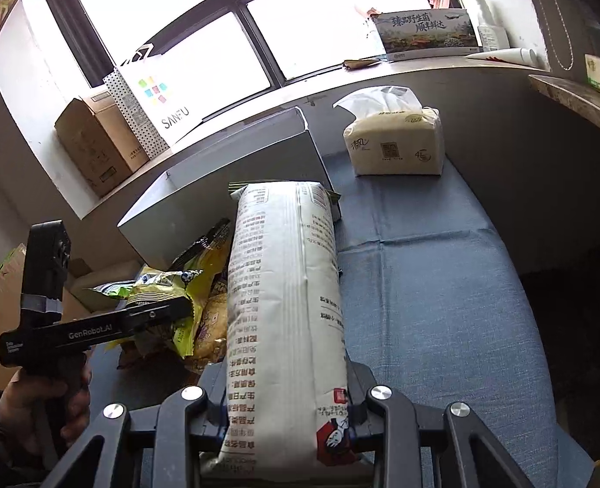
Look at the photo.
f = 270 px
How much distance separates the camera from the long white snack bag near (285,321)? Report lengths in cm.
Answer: 8.3
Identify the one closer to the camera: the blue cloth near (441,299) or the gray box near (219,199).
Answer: blue cloth
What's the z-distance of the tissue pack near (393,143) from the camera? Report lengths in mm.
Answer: 334
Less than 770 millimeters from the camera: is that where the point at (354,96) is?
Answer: yep
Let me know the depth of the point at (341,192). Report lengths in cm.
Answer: 38.6
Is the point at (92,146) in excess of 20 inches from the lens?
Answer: yep
